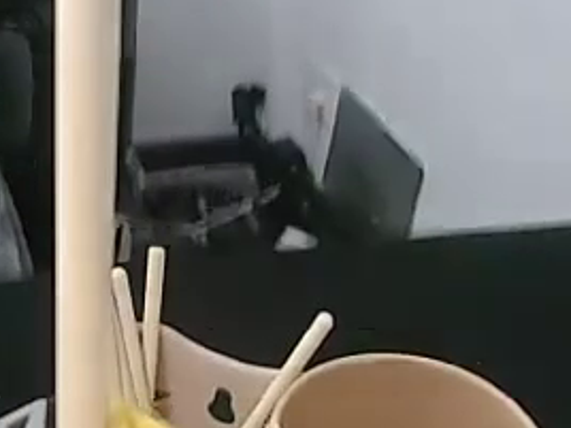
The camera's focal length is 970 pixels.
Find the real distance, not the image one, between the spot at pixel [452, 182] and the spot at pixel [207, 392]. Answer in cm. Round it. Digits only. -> 103
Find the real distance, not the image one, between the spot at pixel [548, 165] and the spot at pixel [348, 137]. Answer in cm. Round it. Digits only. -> 47
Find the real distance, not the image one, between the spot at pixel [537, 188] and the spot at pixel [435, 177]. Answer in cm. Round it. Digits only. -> 21
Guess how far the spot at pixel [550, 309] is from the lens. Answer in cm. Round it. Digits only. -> 65
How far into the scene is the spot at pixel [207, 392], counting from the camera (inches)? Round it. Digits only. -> 13
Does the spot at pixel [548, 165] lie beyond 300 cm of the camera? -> Nope.
